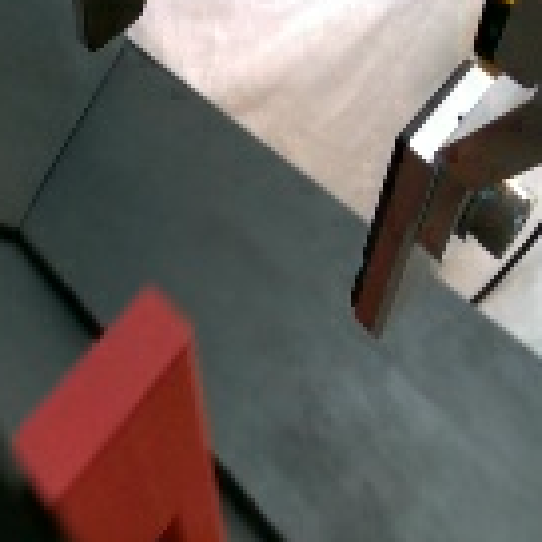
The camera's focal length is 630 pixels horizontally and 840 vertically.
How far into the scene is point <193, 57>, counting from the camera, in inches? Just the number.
25.2
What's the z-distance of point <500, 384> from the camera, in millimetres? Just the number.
412
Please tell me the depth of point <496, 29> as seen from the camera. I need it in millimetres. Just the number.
494
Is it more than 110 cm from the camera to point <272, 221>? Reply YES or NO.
NO
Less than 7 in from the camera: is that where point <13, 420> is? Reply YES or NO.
NO
